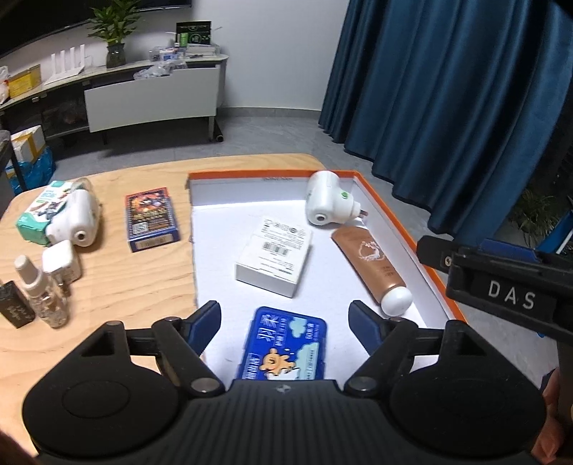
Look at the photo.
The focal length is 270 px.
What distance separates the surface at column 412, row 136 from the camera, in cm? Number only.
108.0
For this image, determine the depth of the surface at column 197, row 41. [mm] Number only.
1077
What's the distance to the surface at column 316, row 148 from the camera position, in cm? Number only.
145.0
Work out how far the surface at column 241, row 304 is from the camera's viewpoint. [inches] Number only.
9.6
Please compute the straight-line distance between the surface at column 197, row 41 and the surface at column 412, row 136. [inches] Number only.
48.0
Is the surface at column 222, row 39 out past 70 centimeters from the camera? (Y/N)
Y.
